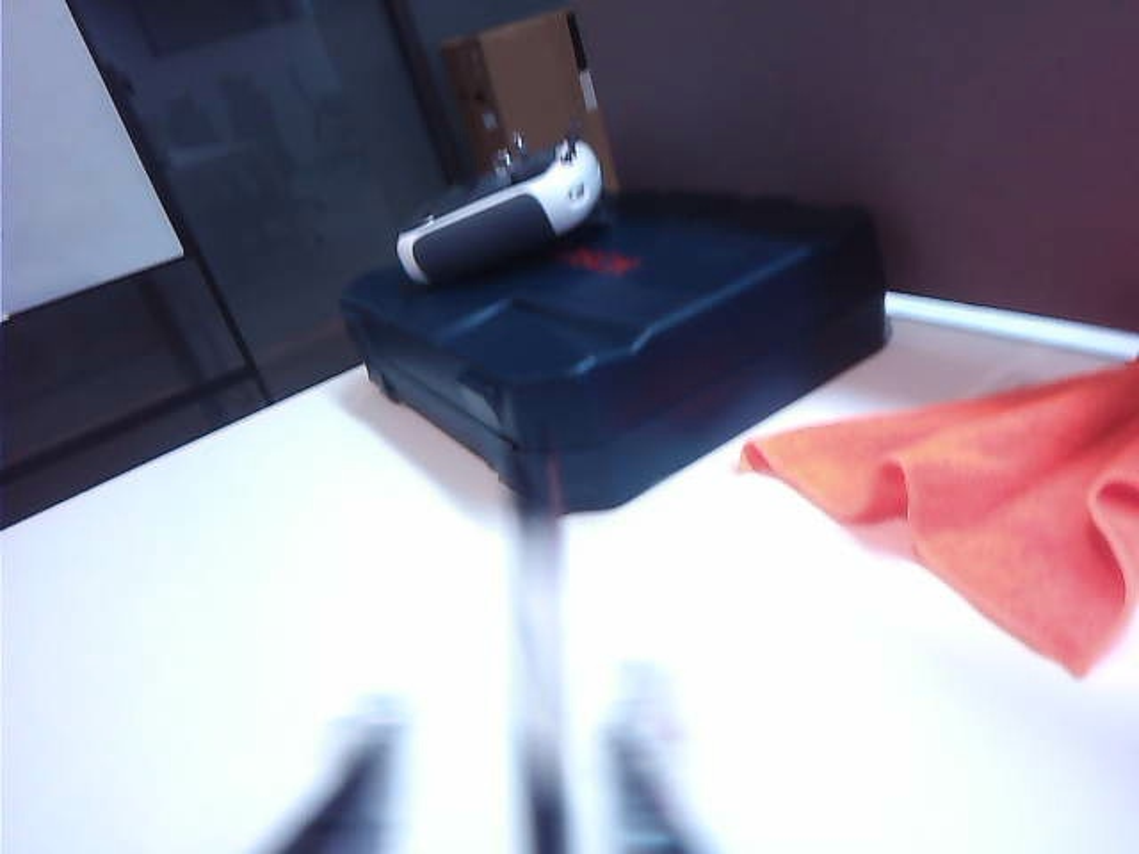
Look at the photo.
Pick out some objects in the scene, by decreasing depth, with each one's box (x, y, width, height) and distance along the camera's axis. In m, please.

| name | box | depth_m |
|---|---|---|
| brown cardboard box | [441, 9, 177, 181] | 2.565 |
| white remote controller | [397, 135, 205, 150] | 0.576 |
| black plastic case | [342, 196, 546, 316] | 0.414 |
| orange cloth | [744, 361, 395, 313] | 0.358 |

